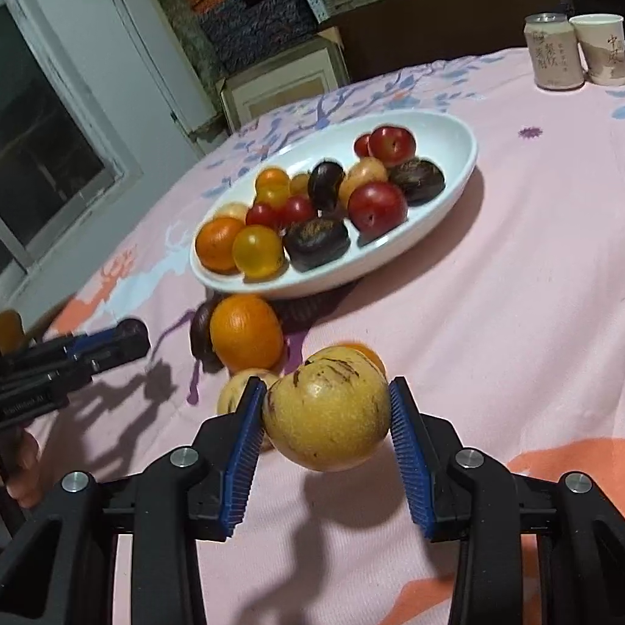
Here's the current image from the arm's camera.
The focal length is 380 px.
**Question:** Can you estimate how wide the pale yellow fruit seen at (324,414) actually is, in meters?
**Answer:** Somewhere near 0.040 m.

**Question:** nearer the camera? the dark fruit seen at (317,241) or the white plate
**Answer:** Looks like the dark fruit.

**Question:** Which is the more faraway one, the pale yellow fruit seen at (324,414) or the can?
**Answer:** The can is deeper.

